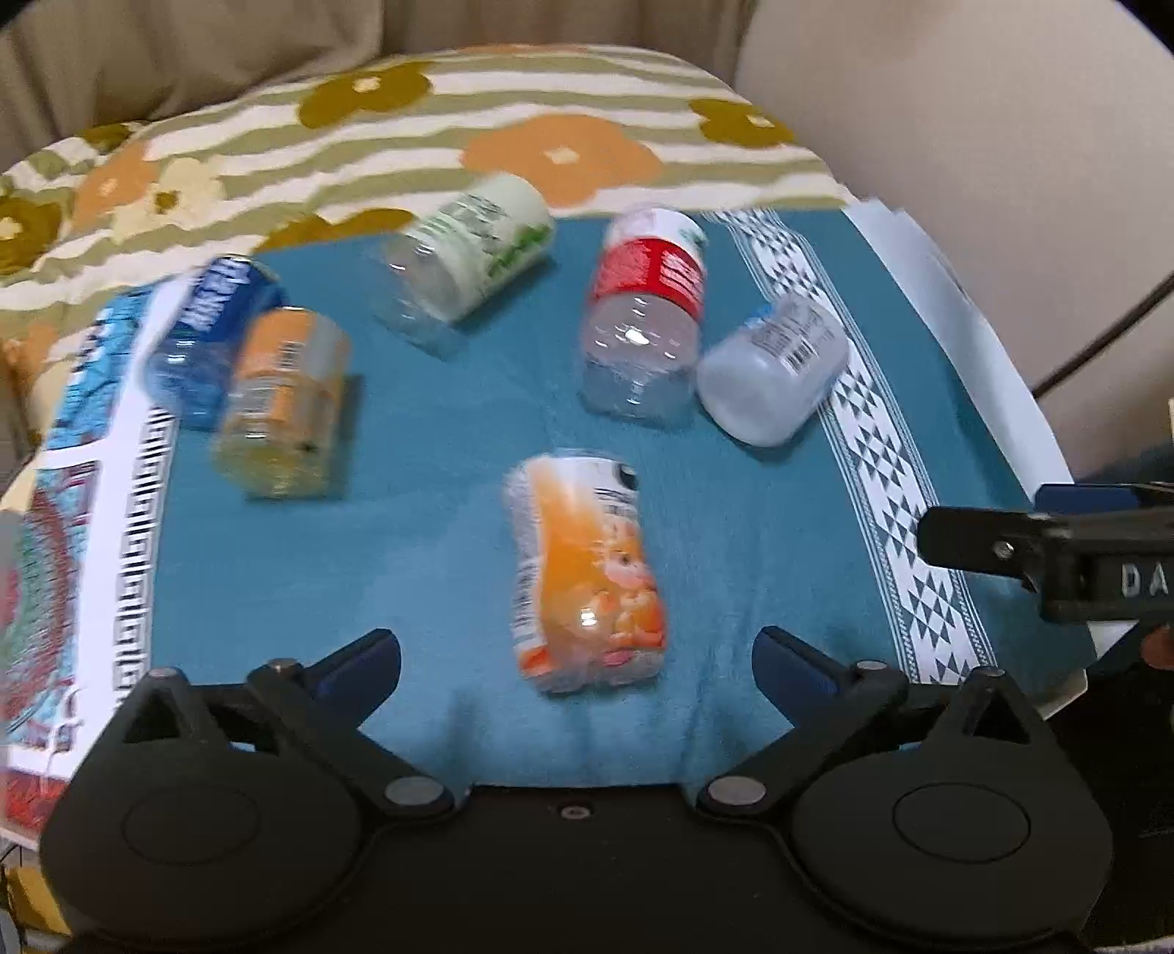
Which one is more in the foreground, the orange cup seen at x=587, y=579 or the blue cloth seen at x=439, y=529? the orange cup
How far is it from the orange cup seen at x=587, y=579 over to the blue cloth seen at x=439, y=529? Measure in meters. about 0.09 m
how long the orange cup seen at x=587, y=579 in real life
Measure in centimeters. about 9 cm
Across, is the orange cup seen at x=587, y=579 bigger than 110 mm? no
